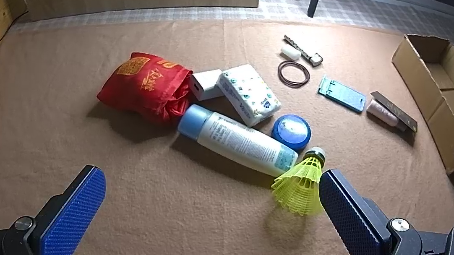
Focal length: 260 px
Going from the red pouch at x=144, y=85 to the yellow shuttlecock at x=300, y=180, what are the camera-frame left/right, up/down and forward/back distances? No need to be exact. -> 17 cm to the right, then 10 cm down, then 7 cm back.
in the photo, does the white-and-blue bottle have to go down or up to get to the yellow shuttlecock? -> Down.
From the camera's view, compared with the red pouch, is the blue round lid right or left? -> Right.
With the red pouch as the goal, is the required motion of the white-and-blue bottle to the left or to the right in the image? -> Left.
